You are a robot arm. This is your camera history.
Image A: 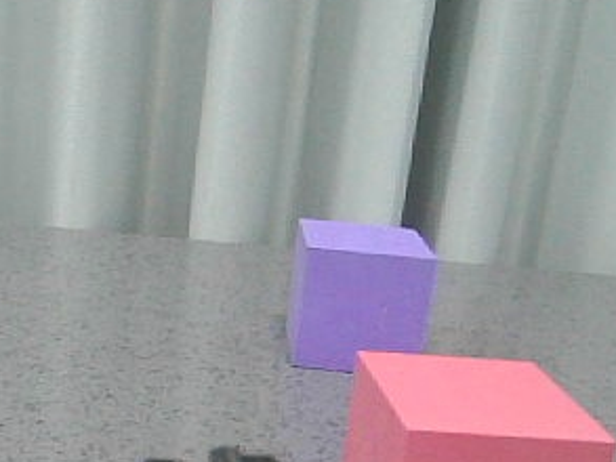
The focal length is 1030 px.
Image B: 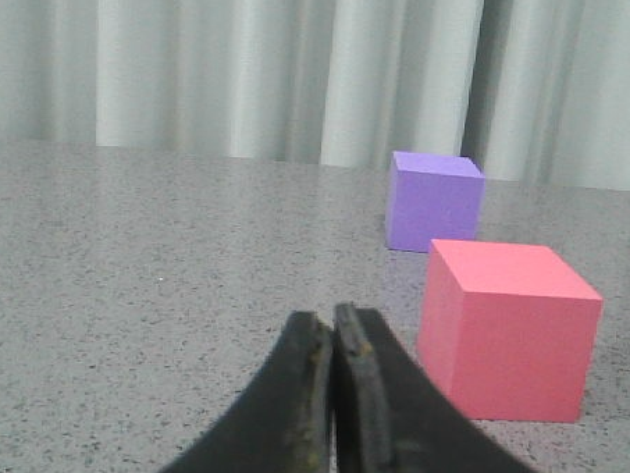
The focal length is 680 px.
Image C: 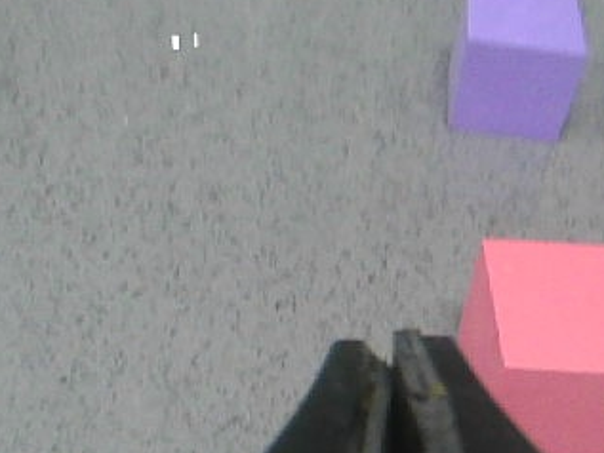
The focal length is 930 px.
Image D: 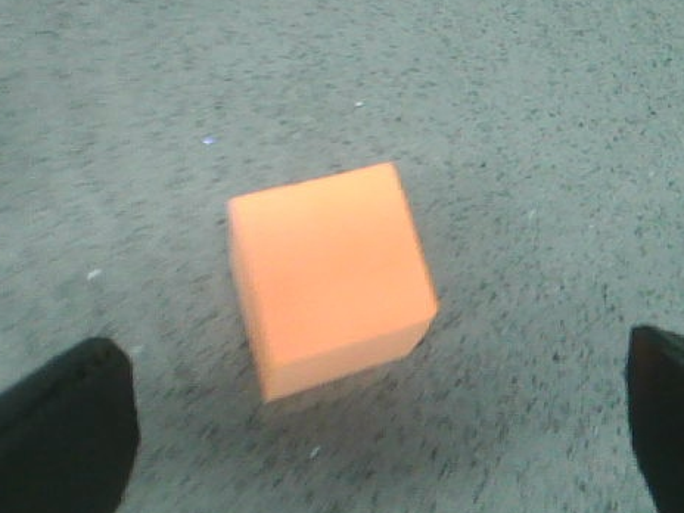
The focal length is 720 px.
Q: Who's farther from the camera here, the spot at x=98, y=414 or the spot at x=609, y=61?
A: the spot at x=609, y=61
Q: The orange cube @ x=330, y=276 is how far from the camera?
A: around 23.6 cm
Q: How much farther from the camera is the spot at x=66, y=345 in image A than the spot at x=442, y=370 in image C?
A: 37.0 cm
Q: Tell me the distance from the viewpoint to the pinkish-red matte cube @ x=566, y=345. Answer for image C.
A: around 31.8 cm
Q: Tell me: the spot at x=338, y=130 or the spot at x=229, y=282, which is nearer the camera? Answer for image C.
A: the spot at x=229, y=282
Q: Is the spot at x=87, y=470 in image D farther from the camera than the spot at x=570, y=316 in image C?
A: nope
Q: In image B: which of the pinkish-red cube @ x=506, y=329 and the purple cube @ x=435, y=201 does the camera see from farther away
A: the purple cube
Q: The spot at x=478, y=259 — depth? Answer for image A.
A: around 74.7 cm
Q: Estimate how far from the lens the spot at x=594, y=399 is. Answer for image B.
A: around 32.5 cm
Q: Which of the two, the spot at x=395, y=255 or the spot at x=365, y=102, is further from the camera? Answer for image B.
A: the spot at x=365, y=102
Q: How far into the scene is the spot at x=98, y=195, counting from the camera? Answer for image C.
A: around 44.2 cm
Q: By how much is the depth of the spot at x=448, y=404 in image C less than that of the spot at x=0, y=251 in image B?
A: 33.1 cm
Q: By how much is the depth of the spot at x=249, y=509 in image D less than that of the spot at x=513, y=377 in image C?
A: 4.7 cm
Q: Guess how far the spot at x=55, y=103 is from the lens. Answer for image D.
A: around 31.4 cm
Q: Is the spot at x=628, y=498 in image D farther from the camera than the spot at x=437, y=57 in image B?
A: nope
